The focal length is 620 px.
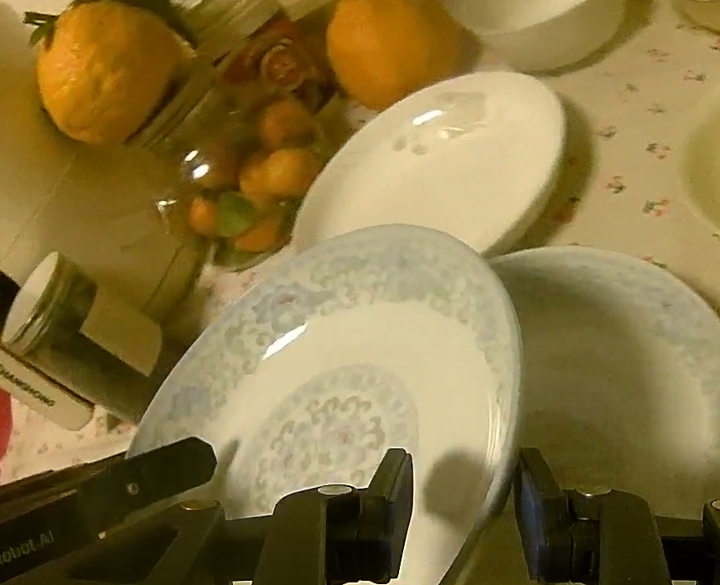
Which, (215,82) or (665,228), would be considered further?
(215,82)

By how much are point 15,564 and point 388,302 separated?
0.14m

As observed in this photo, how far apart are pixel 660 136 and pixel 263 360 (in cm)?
21.9

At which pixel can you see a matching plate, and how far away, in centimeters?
(638, 373), 20.9 centimeters

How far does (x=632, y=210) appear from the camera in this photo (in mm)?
265

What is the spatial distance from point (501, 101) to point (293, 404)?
237 mm

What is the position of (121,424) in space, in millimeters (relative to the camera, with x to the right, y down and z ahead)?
(-180, 95, 435)

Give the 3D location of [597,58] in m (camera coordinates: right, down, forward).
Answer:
(0.143, -0.148, 0.351)

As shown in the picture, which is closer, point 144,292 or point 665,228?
point 665,228

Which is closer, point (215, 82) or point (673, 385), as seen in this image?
point (673, 385)

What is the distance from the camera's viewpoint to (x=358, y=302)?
0.675 feet

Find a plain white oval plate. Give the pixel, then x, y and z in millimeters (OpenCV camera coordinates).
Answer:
(442, 163), at (49, -78, 373)

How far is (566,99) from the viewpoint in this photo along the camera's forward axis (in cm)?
34.3

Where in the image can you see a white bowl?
(544, 2)

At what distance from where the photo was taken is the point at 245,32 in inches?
17.30

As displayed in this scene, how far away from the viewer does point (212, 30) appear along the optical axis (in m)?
0.43

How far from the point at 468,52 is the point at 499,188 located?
171 millimetres

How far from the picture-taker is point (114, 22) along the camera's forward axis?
1.112ft

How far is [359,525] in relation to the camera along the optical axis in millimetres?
98

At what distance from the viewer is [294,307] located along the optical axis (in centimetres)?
21.9
